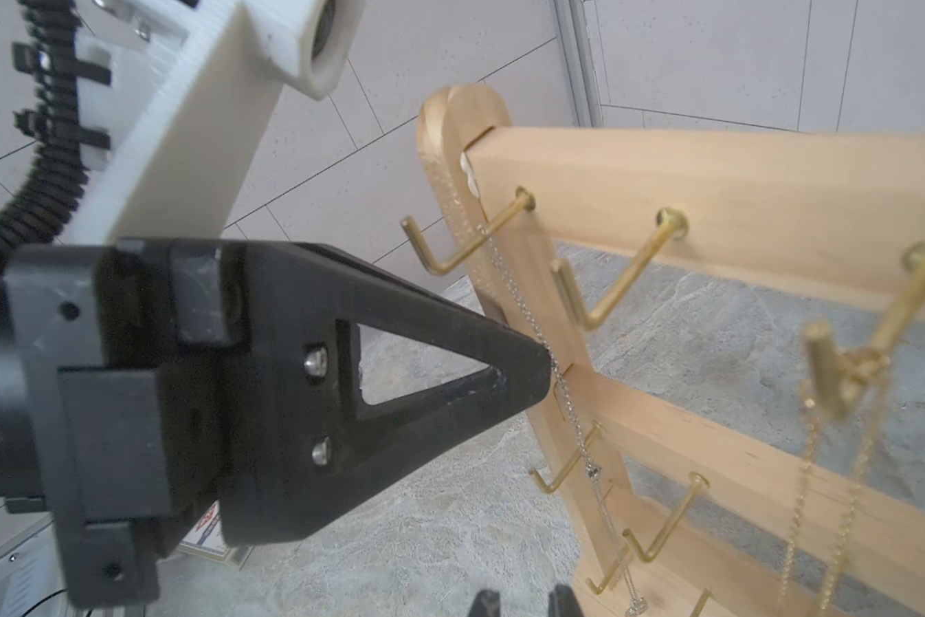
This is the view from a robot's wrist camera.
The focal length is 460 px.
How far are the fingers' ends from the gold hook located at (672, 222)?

The distance separating the gold hook located at (672, 222) from the fingertips is 78 millimetres.

